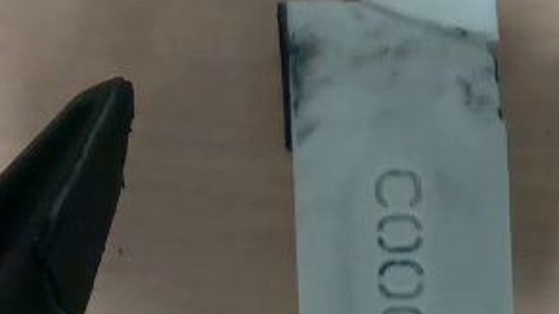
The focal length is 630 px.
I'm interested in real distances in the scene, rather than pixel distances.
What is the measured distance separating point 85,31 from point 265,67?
0.147ft

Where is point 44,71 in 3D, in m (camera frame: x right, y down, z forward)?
(-0.057, -0.021, 0.156)

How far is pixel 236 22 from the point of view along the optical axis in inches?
5.88

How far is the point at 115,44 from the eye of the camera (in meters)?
0.153

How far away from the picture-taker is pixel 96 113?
113mm

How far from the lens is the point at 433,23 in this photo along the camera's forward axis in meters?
0.123

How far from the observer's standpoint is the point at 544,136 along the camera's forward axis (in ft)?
0.485

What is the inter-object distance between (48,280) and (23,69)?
3.19 inches

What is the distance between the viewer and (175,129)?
0.493 ft

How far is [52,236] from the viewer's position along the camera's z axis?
9.1cm

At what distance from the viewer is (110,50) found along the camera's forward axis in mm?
153

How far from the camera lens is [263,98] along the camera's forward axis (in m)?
0.150

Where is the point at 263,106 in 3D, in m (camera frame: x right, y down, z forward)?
(-0.004, -0.012, 0.150)

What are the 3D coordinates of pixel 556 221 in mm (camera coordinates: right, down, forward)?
(67, 16, 148)
